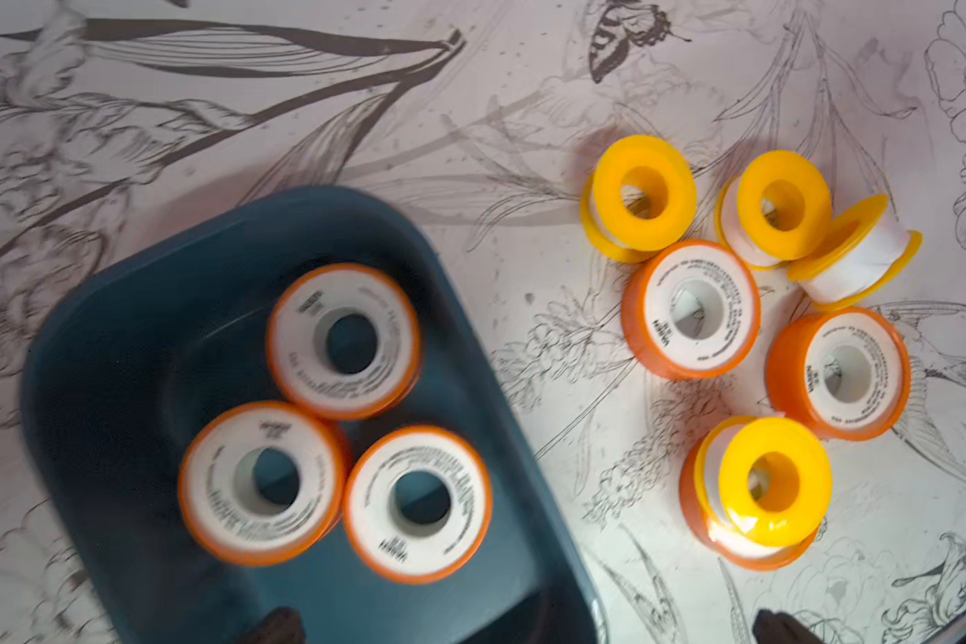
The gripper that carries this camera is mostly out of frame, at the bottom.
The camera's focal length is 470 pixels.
The along-axis distance from the fingertips to the storage box seen at (103,396) works out to 11cm.
Straight-line range from the fingertips to the loose spools seen at (689,310): 22cm.
Horizontally, the storage box seen at (103,396) is offset from the gripper to the left.
Centering the tool tip on the tipped spool seen at (857,252) calls for a sideways translation of 16cm right.
The tipped spool seen at (857,252) lies ahead of the gripper tips, along the gripper axis, by 17cm.
